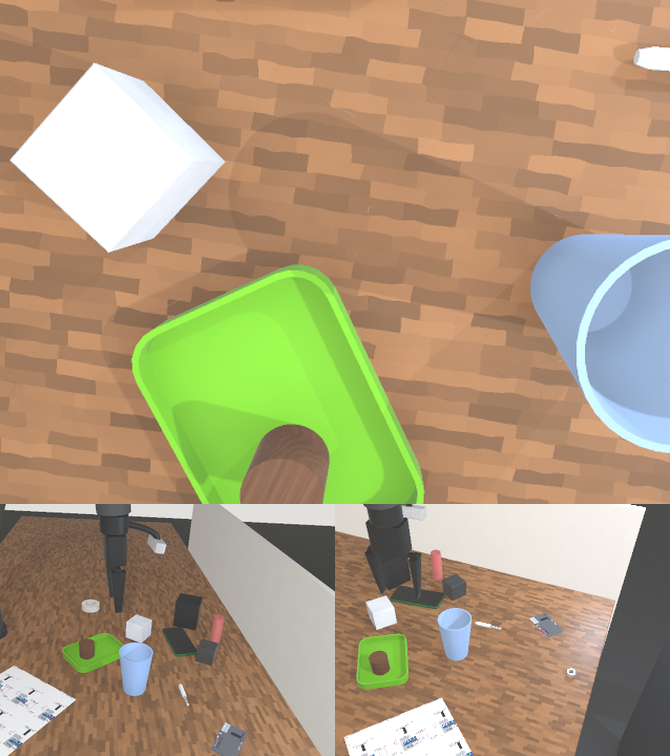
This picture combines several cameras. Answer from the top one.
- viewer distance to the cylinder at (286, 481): 11.4 inches
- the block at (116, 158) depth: 10.3 inches
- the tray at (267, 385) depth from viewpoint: 12.8 inches
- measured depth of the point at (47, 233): 12.8 inches
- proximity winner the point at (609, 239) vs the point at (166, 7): the point at (609, 239)
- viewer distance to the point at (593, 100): 11.7 inches
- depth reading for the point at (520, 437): 12.7 inches
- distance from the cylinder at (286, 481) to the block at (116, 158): 6.5 inches
